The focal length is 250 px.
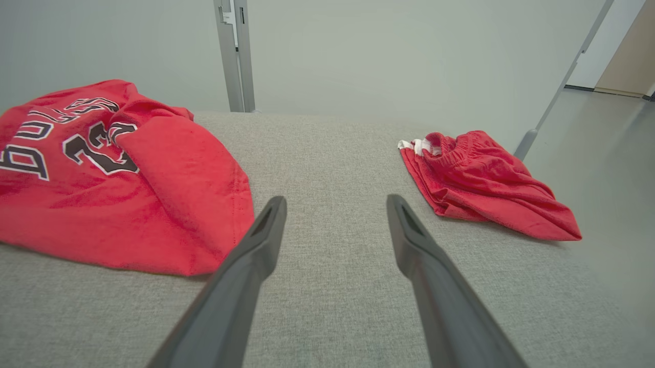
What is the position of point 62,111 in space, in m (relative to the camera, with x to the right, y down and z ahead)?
(-0.300, -0.080, 0.272)

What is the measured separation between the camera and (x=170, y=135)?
250 millimetres

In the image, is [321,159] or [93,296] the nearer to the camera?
[93,296]

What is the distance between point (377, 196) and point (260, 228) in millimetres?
199

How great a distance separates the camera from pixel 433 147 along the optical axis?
346 millimetres

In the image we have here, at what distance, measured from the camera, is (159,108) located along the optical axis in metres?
0.30

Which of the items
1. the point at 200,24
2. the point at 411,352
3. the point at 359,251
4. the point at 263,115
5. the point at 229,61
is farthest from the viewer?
the point at 229,61

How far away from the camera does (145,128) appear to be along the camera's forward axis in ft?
0.83

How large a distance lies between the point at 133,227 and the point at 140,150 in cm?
7.5

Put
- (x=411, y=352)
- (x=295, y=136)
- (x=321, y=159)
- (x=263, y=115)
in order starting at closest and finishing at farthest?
(x=411, y=352) → (x=321, y=159) → (x=295, y=136) → (x=263, y=115)

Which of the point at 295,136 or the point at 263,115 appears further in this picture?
the point at 263,115

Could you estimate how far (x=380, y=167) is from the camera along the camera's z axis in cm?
32.2

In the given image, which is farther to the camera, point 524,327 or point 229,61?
point 229,61

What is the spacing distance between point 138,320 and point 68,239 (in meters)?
0.09

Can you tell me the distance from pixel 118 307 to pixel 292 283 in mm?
116

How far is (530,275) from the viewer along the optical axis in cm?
21.8

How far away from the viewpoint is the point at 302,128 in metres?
0.40

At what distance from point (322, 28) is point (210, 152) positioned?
561 mm

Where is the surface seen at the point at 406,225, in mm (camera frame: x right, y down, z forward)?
(29, 15, 90)

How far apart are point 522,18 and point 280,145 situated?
0.79 meters

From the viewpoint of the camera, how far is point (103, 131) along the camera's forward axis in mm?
277

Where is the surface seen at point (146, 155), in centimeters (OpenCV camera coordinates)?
(-16.6, -2.5, 23.0)

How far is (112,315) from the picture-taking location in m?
0.16
